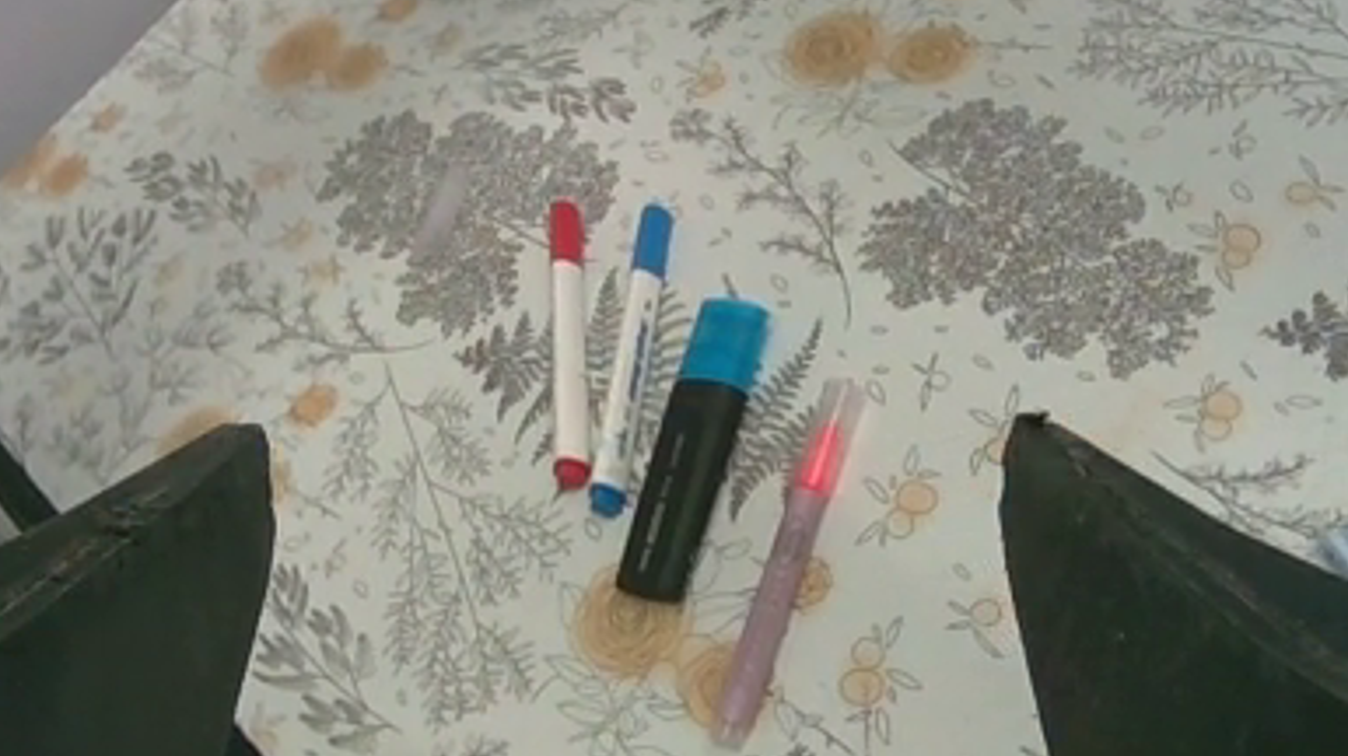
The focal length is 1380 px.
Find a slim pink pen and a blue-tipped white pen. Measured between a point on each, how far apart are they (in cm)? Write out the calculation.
Slim pink pen: pixel (789, 551), depth ≈ 42.5 cm
Blue-tipped white pen: pixel (635, 358), depth ≈ 48.8 cm
Offset in the image plane ≈ 7.4 cm
Depth offset = 48.8 - 42.5 = 6.3 cm
Distance = √(offset in the image plane² + depth offset²) = √(7.4² + 6.3²) = 9.7 cm
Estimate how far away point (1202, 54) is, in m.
0.477
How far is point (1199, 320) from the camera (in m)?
0.424
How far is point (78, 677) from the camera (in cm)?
9.9
